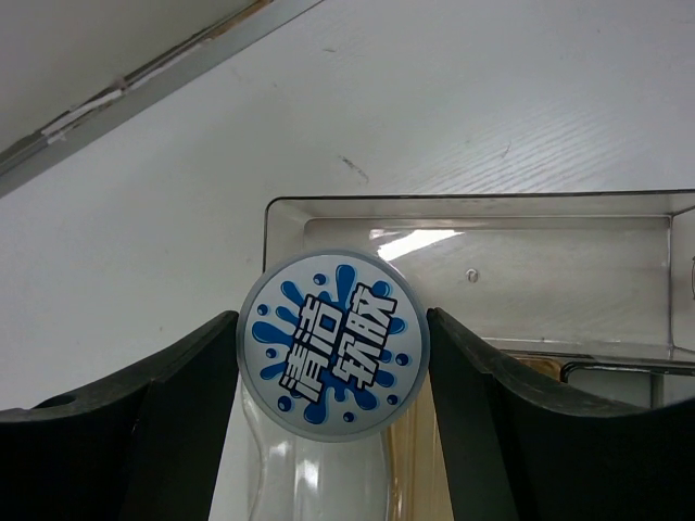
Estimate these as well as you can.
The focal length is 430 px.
Tell me if the point at column 500, row 166 is farther away than the point at column 11, row 187. Write 1 for yes and 0 for no.
0
Tell me how far into the scene the point at column 610, row 264 sits, measured from the camera. In centimetres, please. Reply in plain English.
It's roughly 24.8 centimeters from the lens.
Measure the straight-line distance from the point at column 558, row 33 to the point at column 500, row 166. In centimetres, please. Reply in plain English.
Estimated: 9.1 centimeters.
From where this photo was taken, how far away is the point at column 447, row 52, in centimetres? Reply in plain English.
Close to 27.9 centimeters.
Quick sanity check: the point at column 558, row 33 more than 12 centimeters out from the camera? Write 1 for yes and 0 for no.
1
Work out how far the point at column 632, row 307 is from the camera's viewpoint. In centimetres, please. Reply in plain English.
24.4 centimeters or so.
Depth reading at the point at column 540, row 104, in centimetres? Reply in plain English.
It's 26.3 centimeters away.
